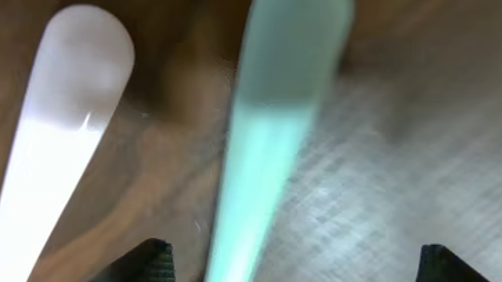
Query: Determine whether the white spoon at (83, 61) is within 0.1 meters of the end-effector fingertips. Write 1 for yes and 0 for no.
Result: 1
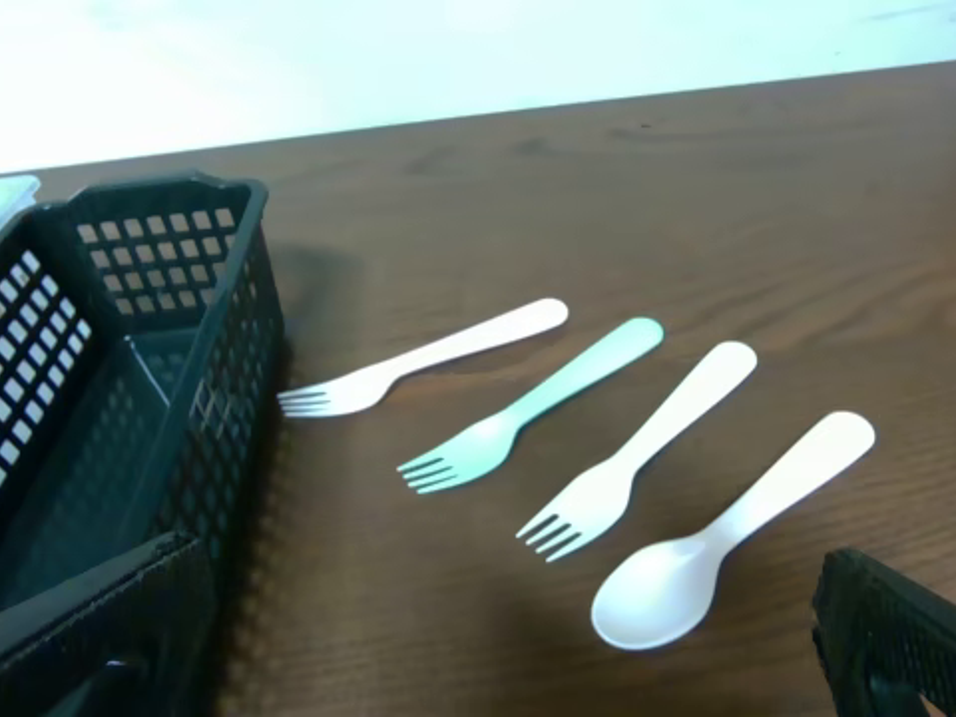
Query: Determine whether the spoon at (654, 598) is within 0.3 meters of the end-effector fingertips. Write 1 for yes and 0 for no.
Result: 1
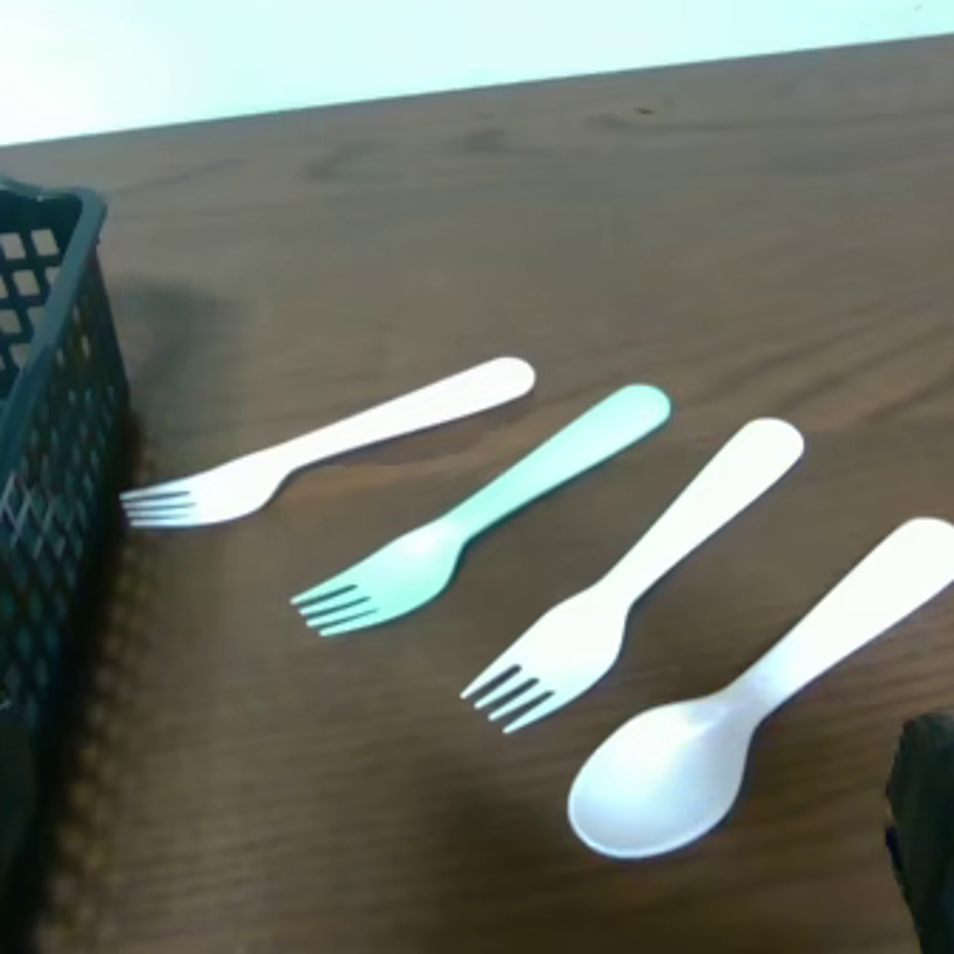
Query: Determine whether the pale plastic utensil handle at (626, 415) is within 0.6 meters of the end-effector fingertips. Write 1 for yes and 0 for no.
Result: 1
